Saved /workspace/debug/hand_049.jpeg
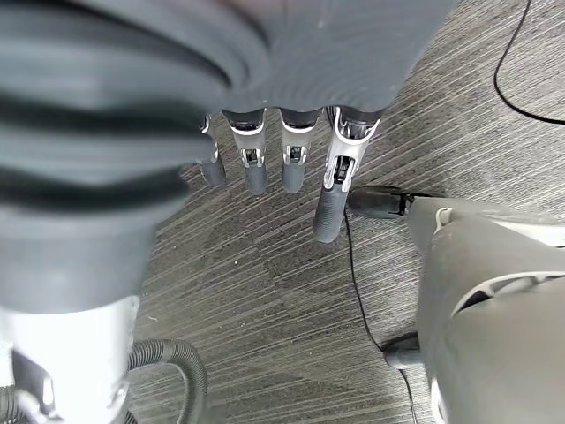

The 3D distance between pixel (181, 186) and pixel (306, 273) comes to 60.1 centimeters.
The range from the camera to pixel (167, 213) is 6.4 centimeters.
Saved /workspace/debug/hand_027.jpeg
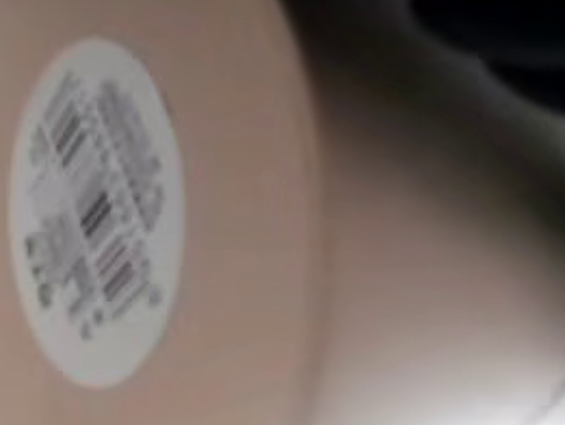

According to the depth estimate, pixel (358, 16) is 6.8 centimeters from the camera.
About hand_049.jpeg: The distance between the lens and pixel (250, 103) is 8.1 centimeters.
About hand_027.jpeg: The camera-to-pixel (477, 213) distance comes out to 7.5 centimeters.
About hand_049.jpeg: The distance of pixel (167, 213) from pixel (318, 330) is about 66.5 centimeters.
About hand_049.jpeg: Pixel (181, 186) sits 6.8 centimeters from the camera.
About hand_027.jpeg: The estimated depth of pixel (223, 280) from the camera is 7.0 centimeters.
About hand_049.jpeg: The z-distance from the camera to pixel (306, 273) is 64.6 centimeters.
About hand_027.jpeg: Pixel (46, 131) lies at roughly 9.0 centimeters from the camera.
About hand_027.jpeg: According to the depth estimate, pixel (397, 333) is 7.0 centimeters from the camera.
